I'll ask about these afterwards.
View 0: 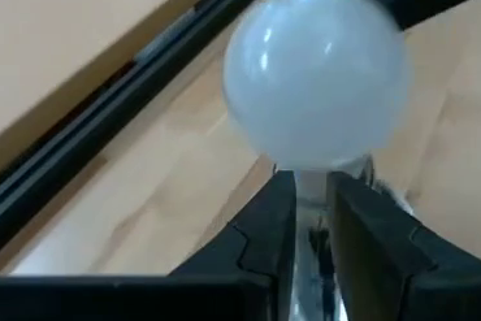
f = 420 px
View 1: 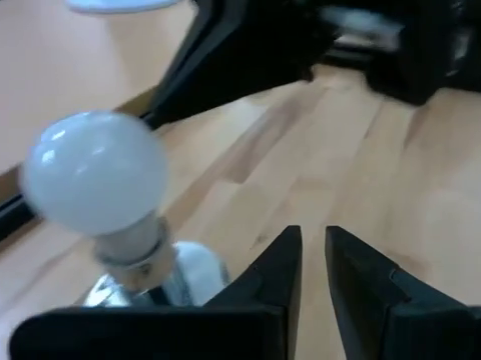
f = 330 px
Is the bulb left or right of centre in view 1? left
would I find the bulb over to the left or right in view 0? right
